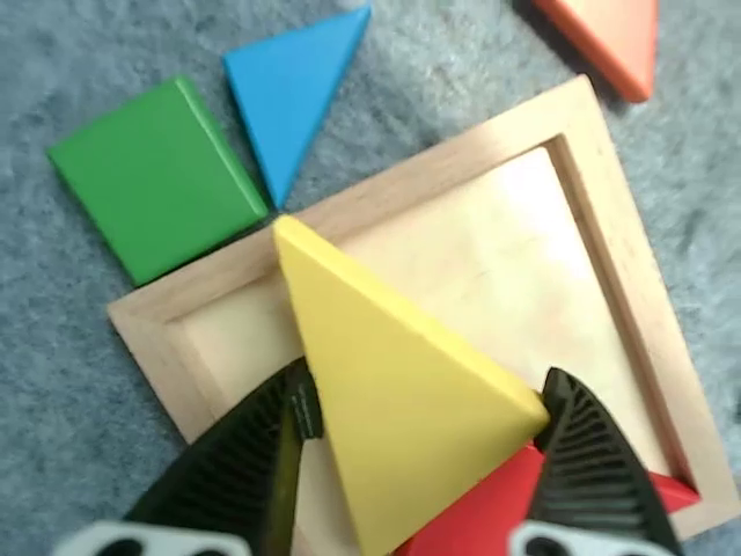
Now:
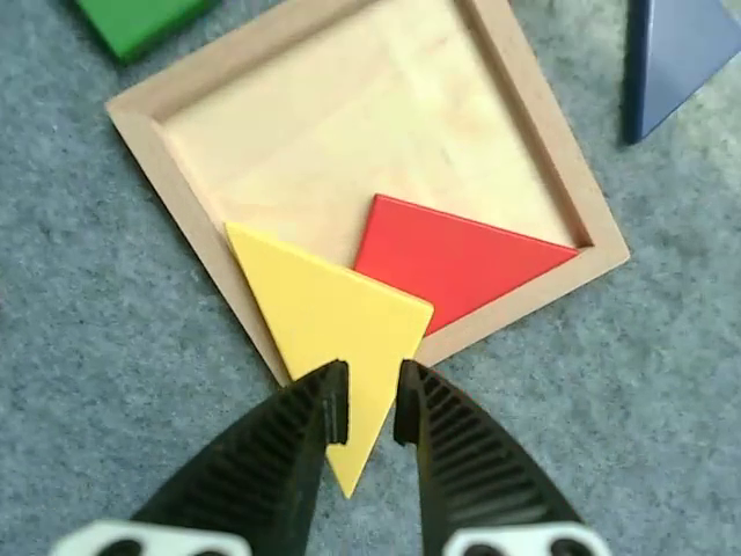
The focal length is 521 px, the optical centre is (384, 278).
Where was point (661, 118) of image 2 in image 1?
out of view
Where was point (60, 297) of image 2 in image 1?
[49, 526]
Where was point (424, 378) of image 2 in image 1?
on the gripper
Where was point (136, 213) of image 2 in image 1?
[143, 446]
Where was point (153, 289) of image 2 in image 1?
hidden
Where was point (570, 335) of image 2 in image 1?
out of view
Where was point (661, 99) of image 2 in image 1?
out of view
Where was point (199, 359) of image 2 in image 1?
out of view
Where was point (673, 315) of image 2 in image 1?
out of view
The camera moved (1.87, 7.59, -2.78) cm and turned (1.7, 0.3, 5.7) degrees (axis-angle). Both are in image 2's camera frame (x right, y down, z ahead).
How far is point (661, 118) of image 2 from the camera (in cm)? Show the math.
In image 1: out of view, so can't triangulate
Depth ~ 16.2 cm
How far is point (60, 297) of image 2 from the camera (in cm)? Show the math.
In image 1: (49, 526)
Lens distortion: small
Corrected for the turn = (49, 526) rotated by (-1.7, -0.3, -5.7) degrees = (67, 579)
Shift in y = 579 - 297 = 282 px
Pixels from centre = 579 - 278 = 301 px
Depth = (focal length * move down - pixels from centre * move ahead) / shift = (521 * 7.59 - 301 * (-2.78)) / 282 = (3954.39 - (-836.78)) / 282 = 4791.17 / 282 = 17.0 cm
